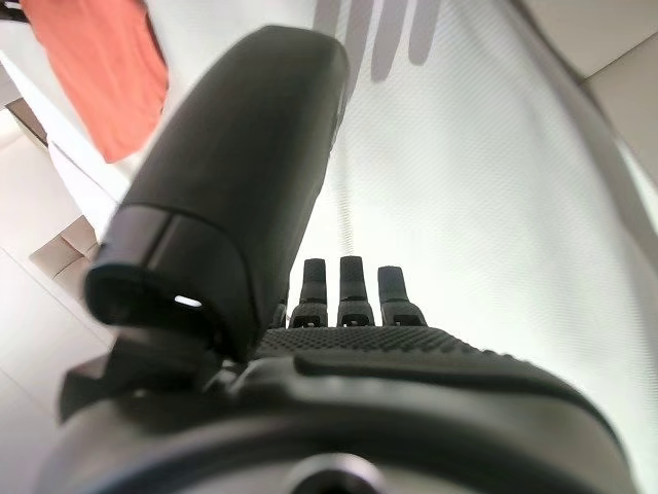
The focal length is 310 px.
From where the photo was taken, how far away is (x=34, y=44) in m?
0.388

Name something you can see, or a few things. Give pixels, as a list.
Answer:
- cloth (99, 71)

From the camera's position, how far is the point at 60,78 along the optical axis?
0.410 meters

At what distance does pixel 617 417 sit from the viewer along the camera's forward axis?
0.302 meters

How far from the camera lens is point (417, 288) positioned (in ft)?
1.079
